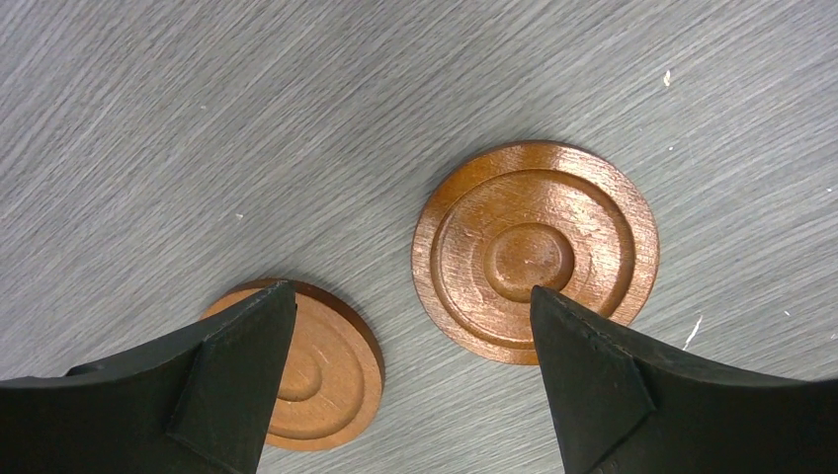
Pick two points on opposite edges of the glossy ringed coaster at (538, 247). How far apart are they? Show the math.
Real size: about 10.8 cm
Edges: (419, 297), (644, 200)
Size in pixels = sqrt((644 - 419)^2 + (297 - 200)^2) = 245 px
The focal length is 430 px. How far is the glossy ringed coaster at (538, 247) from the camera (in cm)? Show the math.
Depth = focal length * real size / size in pixels = 430 * 10.8 / 245 = 19.0 cm
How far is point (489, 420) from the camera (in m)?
0.24
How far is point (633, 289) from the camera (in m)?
0.19
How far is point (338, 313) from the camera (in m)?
0.22
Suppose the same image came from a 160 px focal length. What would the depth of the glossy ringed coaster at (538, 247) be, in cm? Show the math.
Depth = focal length * real size / size in pixels = 160 * 10.8 / 245 = 7.1 cm
